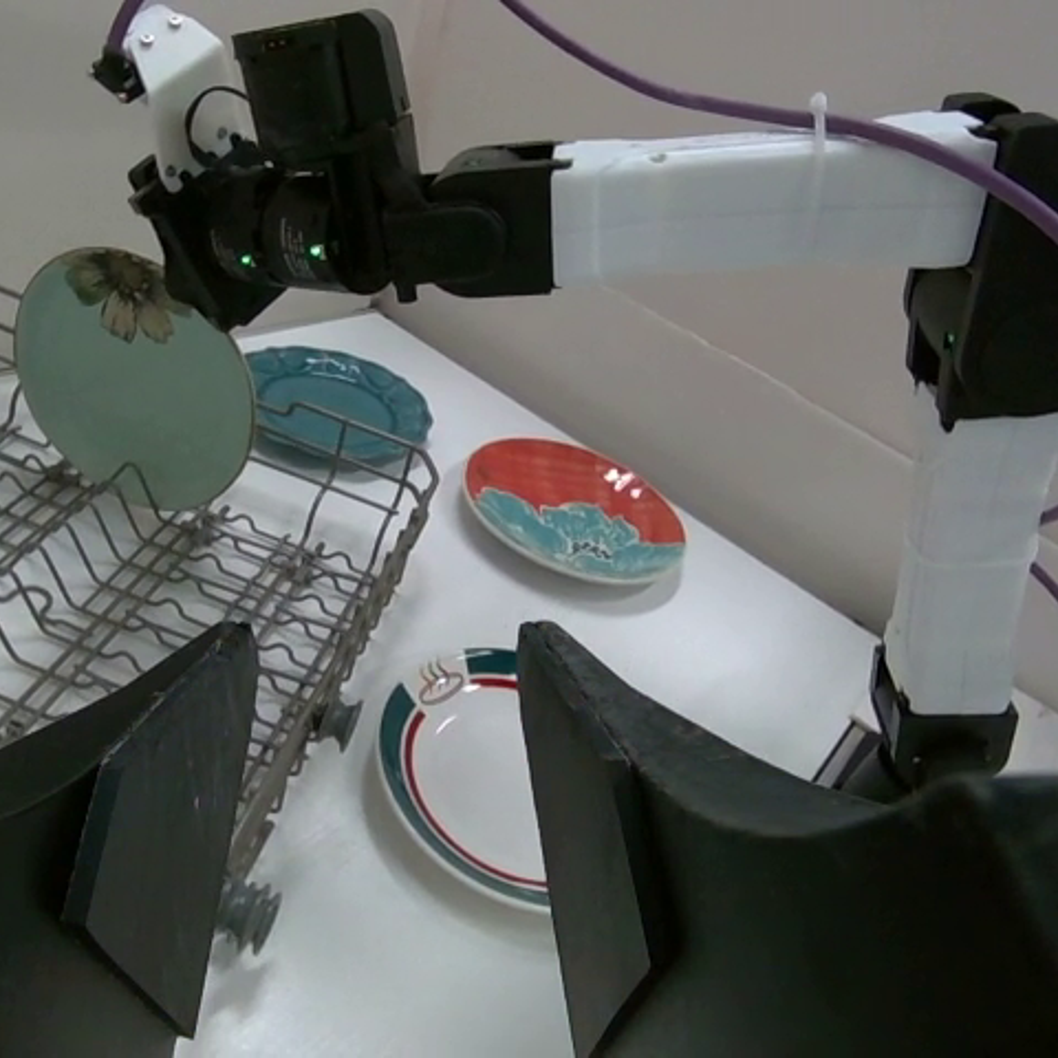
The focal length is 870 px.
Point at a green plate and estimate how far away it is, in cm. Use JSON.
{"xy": [137, 391], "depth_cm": 61.5}
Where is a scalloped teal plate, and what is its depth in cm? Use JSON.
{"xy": [329, 380], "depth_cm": 89.1}
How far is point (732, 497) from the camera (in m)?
0.905
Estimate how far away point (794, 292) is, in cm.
80.1
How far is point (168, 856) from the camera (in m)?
0.099
